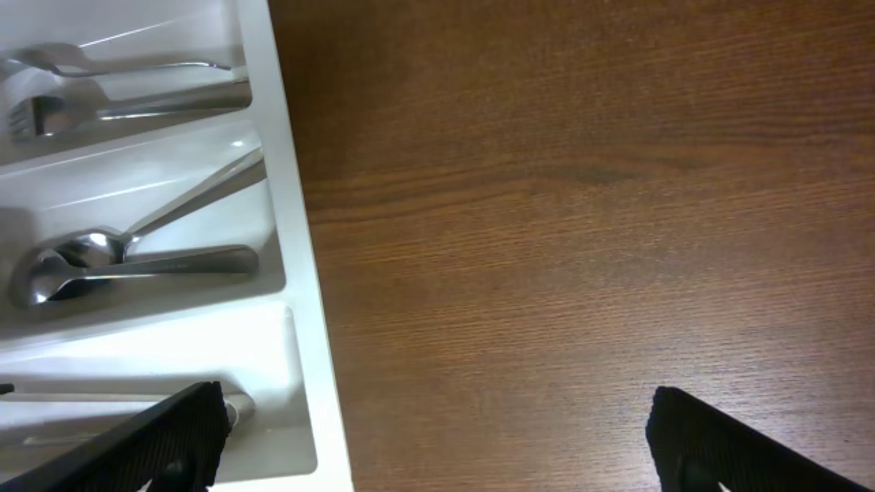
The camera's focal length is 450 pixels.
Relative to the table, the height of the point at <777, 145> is 0 mm.
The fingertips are 187 mm off the table.
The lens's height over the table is 281 mm.
